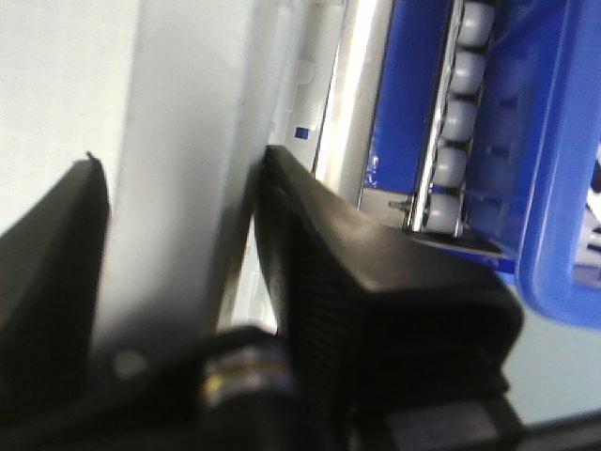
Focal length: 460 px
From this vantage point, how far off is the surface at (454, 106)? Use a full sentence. Along the camera's viewing axis, the surface at (454, 106) is 32.5 centimeters out.
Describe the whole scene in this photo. Dark, blurry gripper fingers fill the foreground, close to a large pale, smooth surface on the left. On the right, a row of light grey rollers in a metal rail runs beside a blue plastic container. A plain pale surface shows at the lower right.
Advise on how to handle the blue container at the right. Grip it firmly by its rim and keep it level so that anything inside doesn't spill.
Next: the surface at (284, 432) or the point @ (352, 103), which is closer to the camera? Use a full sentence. The nearer to the camera, of the surface at (284, 432) and the point @ (352, 103), is the surface at (284, 432).
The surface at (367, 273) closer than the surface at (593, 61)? yes
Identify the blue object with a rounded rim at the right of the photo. It looks like a blue plastic bin, only partly in view.
